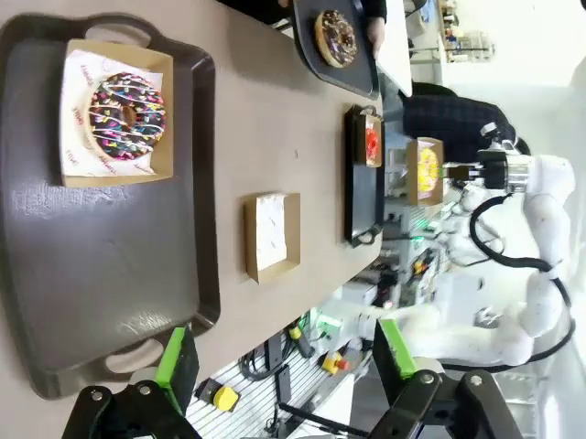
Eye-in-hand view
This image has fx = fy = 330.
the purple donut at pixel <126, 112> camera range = 29.0 centimetres
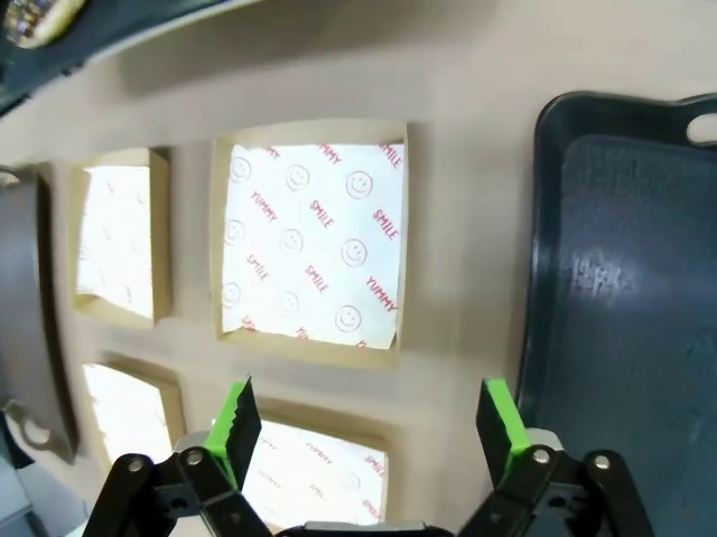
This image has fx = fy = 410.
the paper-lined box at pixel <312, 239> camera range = 27.1 centimetres
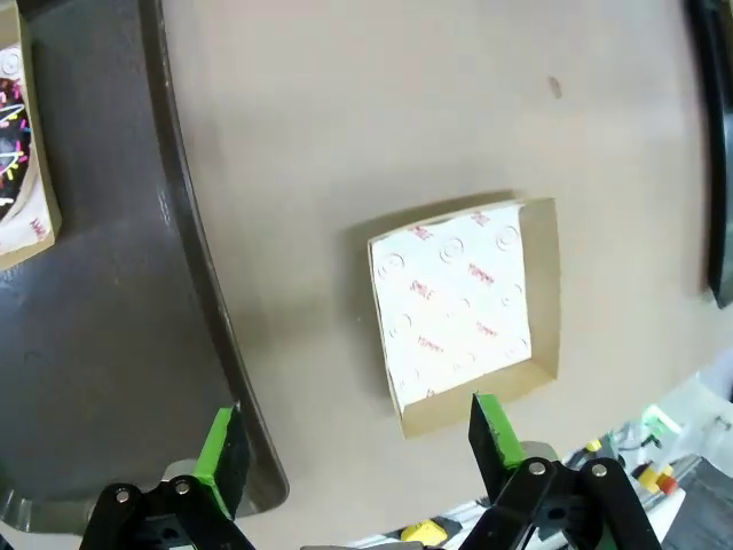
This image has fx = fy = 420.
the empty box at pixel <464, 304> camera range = 28.7 centimetres
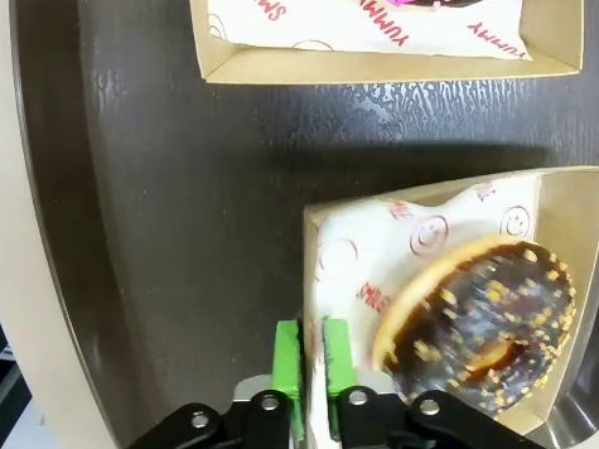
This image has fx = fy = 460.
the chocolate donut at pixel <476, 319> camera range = 14.5 centimetres
